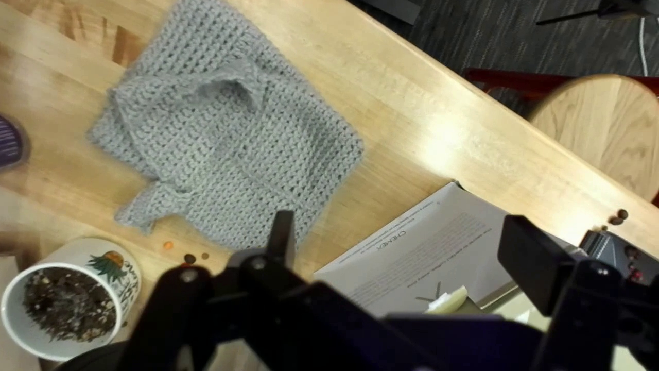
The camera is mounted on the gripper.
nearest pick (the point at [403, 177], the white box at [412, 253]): white box at [412, 253]
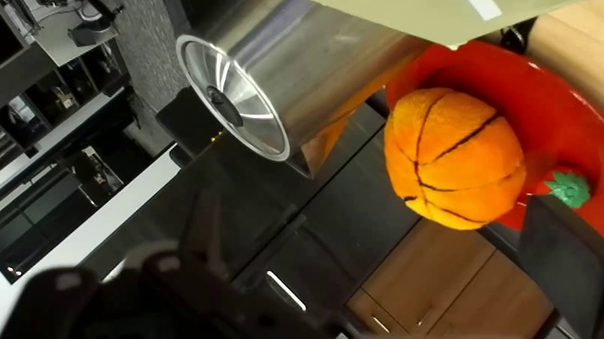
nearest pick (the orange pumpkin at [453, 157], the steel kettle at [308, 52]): steel kettle
